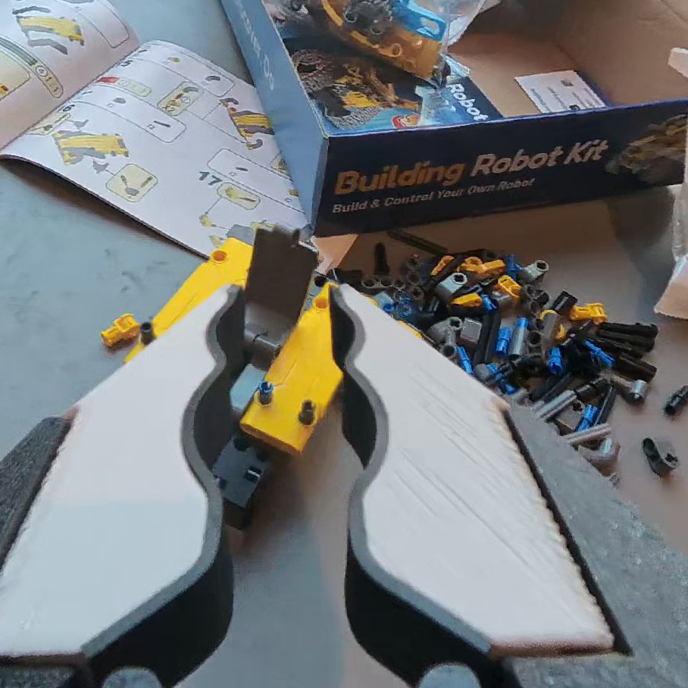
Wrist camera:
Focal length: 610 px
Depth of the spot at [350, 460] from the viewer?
Approx. 239 mm

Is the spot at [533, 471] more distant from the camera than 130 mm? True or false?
False

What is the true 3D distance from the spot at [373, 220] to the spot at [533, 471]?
Approx. 231 mm

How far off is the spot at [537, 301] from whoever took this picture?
Approx. 296 mm

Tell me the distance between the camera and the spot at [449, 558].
Approx. 73 mm

